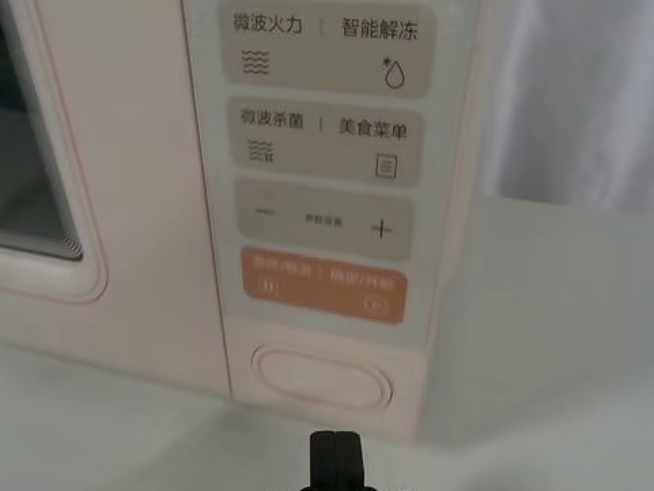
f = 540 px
Question: camera to the cream pill-shaped button seen at (322,380) longer than camera to the spot at pixel (575,389)?
Answer: Nope

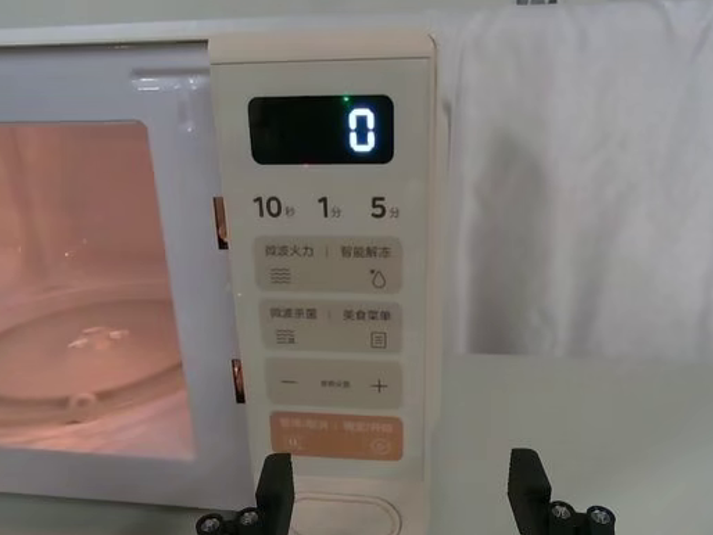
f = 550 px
Question: camera to the spot at pixel (139,227) longer than camera to the control panel seen at (328,298)?
Answer: Yep

